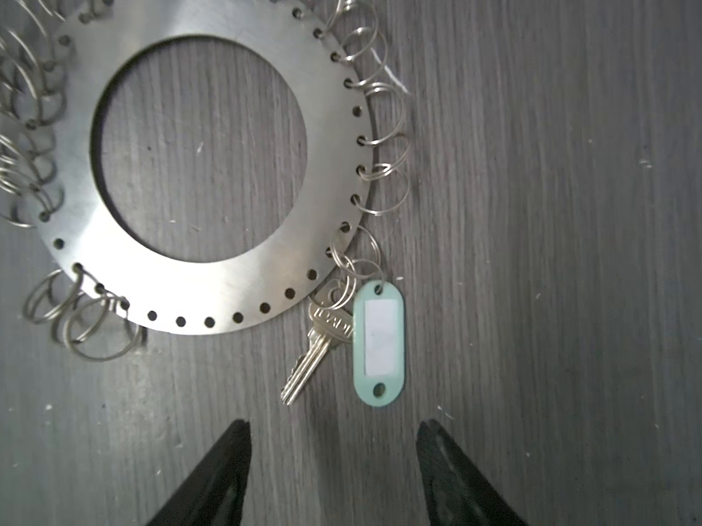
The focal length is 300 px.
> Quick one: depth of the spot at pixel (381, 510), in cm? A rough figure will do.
Approximately 13 centimetres.
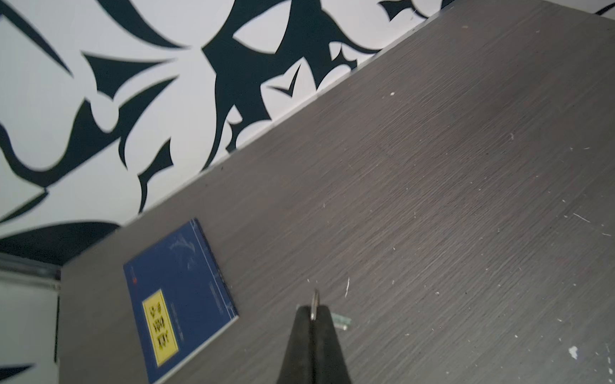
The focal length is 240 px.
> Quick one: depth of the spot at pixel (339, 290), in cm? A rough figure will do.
Approximately 33 centimetres.
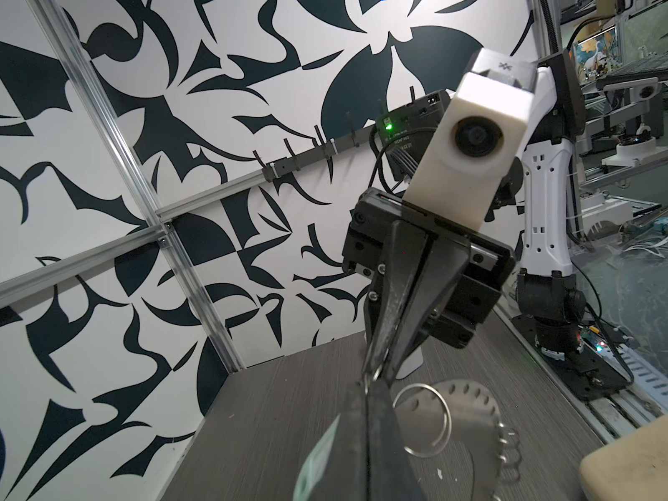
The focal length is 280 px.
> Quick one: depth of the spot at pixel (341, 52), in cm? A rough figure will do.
Approximately 63 centimetres.
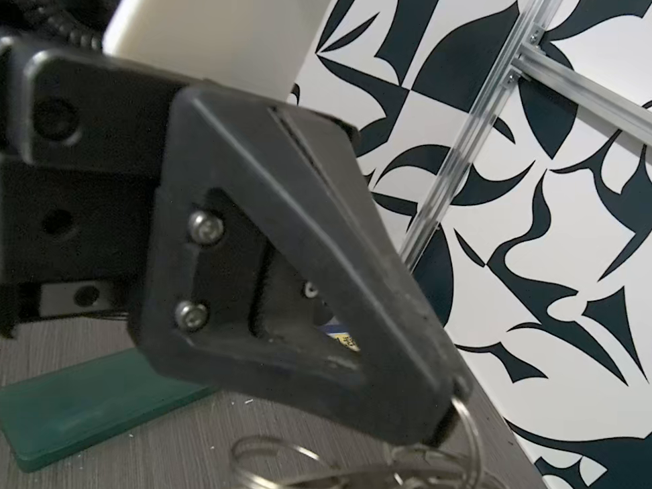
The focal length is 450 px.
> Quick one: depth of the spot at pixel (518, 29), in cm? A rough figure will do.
Approximately 70 centimetres.
